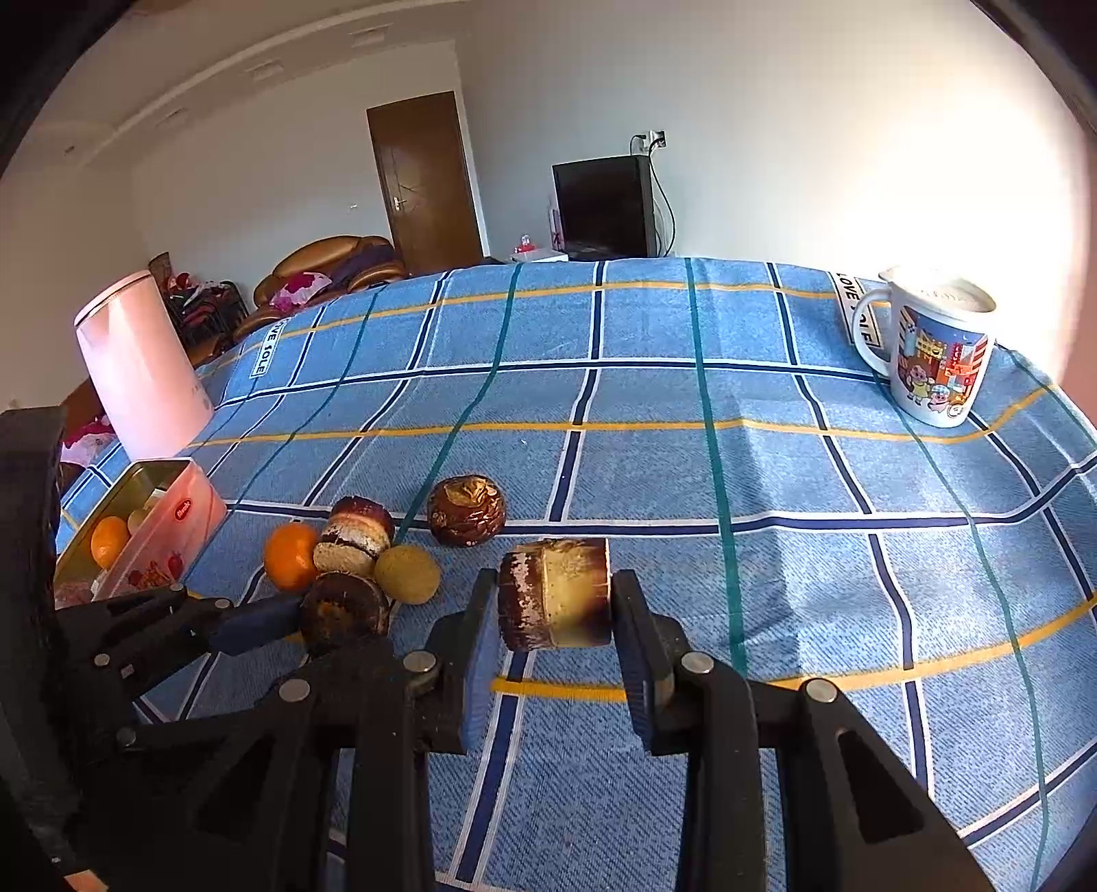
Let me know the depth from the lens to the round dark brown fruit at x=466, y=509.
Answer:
18.6 centimeters
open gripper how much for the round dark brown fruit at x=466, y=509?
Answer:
3.6 centimeters
